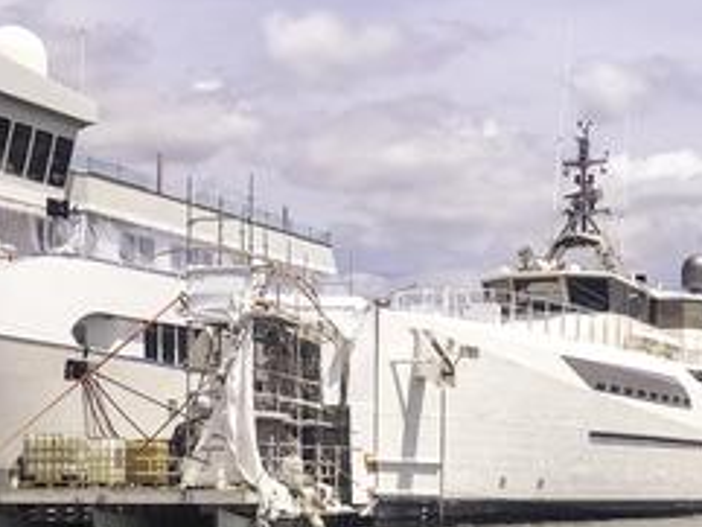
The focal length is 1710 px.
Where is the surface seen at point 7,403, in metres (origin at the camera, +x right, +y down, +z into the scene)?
(-8.31, 3.37, 42.34)

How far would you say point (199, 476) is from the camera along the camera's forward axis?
4013cm

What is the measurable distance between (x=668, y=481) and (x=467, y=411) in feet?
40.1

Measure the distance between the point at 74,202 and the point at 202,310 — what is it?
12.0 metres

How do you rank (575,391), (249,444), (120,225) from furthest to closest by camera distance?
(120,225) → (575,391) → (249,444)

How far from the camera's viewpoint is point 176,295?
160 ft

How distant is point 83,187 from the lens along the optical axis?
54.2m

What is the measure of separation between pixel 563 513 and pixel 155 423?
11.5m

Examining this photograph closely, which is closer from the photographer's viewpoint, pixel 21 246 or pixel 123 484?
pixel 123 484

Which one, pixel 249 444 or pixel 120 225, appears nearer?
pixel 249 444

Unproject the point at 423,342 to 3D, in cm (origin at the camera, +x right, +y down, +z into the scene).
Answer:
(181, 195, 4262)

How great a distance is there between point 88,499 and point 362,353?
8239mm

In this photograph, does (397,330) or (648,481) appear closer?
(397,330)

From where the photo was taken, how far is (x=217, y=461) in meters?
40.2

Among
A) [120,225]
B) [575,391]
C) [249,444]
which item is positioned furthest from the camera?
[120,225]

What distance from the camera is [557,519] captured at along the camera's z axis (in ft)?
156

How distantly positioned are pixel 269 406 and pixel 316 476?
205 centimetres

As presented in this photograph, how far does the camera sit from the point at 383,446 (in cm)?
4271

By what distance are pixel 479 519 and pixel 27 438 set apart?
38.8ft

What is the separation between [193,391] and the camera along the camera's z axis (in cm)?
4301

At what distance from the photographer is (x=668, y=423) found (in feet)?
176

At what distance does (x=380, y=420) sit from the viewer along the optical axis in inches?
1676

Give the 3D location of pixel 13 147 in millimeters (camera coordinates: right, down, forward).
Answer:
(-9638, -3345, 49545)
